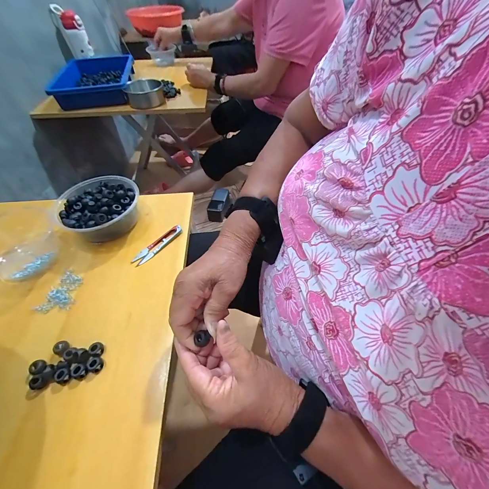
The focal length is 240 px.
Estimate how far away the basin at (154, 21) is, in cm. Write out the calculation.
Opposite edges: (126, 16), (184, 9)
True size ≈ 33.3 cm
Size in pixels = √((184 − 126)² + (16 − 9)²) = 58 px
Distance = focal length × true size ÷ size in pixels = 240 × 33.3 ÷ 58 = 137.8 cm
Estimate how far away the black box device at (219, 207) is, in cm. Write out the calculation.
Opposite edges: (226, 188), (210, 221)
True size ≈ 13.3 cm
Size in pixels = √((226 − 210)² + (221 − 188)²) = 37 px
Distance = focal length × true size ÷ size in pixels = 240 × 13.3 ÷ 37 = 86.3 cm
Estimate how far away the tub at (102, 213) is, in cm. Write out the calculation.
Opposite edges: (56, 210), (138, 210)
True size ≈ 15.3 cm
Size in pixels = 138 − 56 = 82 px
Distance = focal length × true size ÷ size in pixels = 240 × 15.3 ÷ 82 = 44.8 cm
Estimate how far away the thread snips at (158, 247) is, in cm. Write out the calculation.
Opposite edges: (132, 263), (181, 226)
True size ≈ 10.9 cm
Size in pixels = √((181 − 132)² + (263 − 226)²) = 61 px
Distance = focal length × true size ÷ size in pixels = 240 × 10.9 ÷ 61 = 42.9 cm
